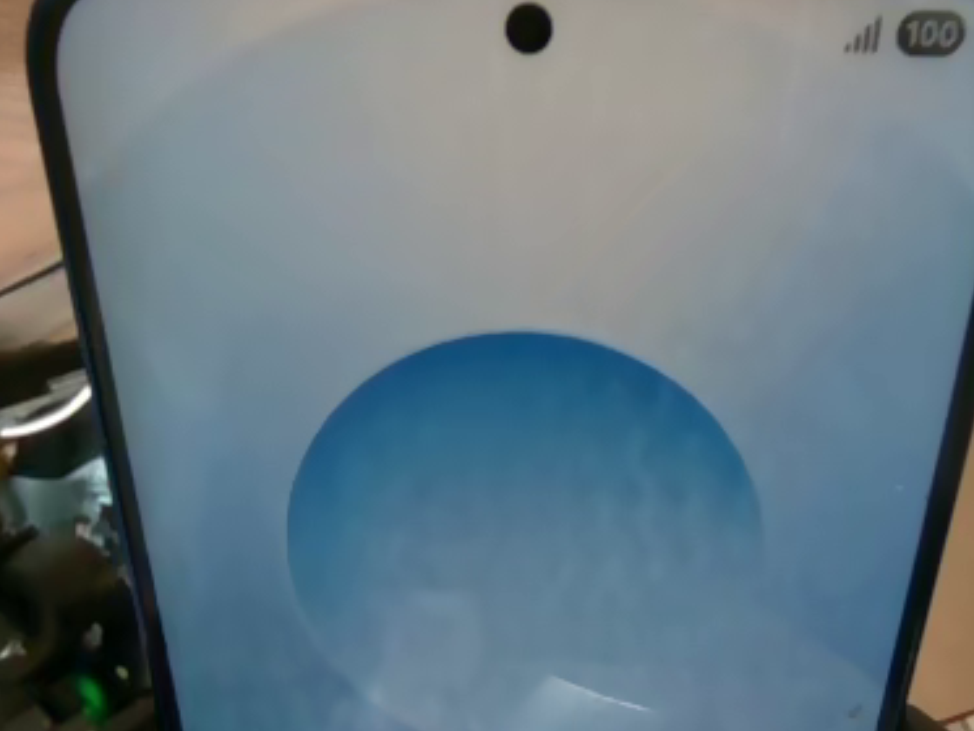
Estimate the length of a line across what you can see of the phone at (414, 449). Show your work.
Physical span ≈ 7.5 cm
Endpoints: (108, 449), (964, 449)
Span in the image = 964 − 108 = 856 px
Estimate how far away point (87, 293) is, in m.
0.070
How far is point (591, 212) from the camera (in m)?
0.066
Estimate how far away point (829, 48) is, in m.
0.061
